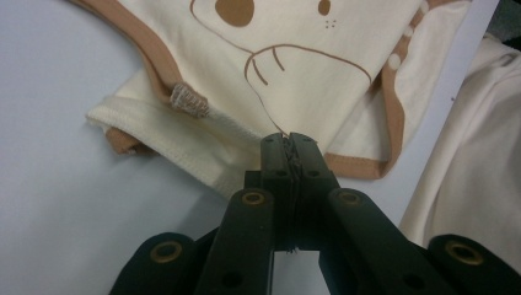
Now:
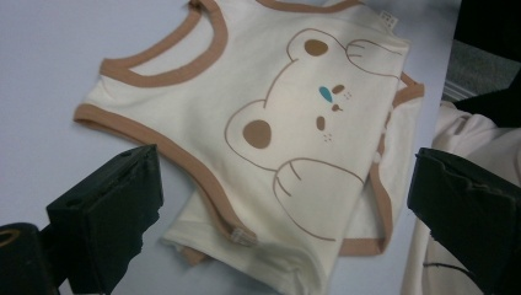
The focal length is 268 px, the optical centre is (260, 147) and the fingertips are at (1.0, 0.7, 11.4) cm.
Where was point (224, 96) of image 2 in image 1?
out of view
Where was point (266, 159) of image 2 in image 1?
[241, 38]
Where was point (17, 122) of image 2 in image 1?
out of view
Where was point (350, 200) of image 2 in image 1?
[350, 97]
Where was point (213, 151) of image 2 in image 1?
[170, 18]
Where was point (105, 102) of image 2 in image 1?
out of view
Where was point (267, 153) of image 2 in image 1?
[244, 32]
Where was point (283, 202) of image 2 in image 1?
[255, 87]
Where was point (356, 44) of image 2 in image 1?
out of view
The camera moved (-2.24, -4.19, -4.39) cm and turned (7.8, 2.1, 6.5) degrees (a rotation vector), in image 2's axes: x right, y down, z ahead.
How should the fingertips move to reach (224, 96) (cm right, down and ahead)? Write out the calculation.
Match in image 1: out of view, so can't triangulate
Estimated depth ≈ 21.1 cm
Right of the camera = (x - centre x) × depth / focal length = (224 - 260) × 21.1 / 268 = -2.8 cm
Down from the camera = (y - centre y) × depth / focal length = (96 - 147) × 21.1 / 268 = -4.0 cm
From the fingertips = (right, down, depth) - fingertips = (-2.8, -4.0, 21.1) - (1.0, 0.7, 11.4) = (-3.8, -4.7, 9.7) cm
Between the fingers? no
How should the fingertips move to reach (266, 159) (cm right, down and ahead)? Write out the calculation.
Match in image 1: (241, 38)
Lens distortion: small
Without the rotation = (241, 38) rotated by (-7.8, -2.1, -6.5) degrees = (222, 81)
Shift in y = 81 - 159 = -78 px
Pixels from centre = 81 - 147 = -66 px
Depth = (focal length × move down - pixels from centre × move ahead) / shift = (268 × (-4.19) - (-66) × (-4.39)) / (-78) = (-1122.92 - 289.74) / (-78) = -1412.66 / (-78) = 18.1 cm
Right of the camera = (x - centre x) × depth / focal length = (266 - 260) × 18.1 / 268 = 0.4 cm
Down from the camera = (y - centre y) × depth / focal length = (159 - 147) × 18.1 / 268 = 0.8 cm
From the fingertips = (right, down, depth) - fingertips = (0.4, 0.8, 18.1) - (1.0, 0.7, 11.4) = (-0.6, 0.1, 6.7) cm
Between the fingers? no
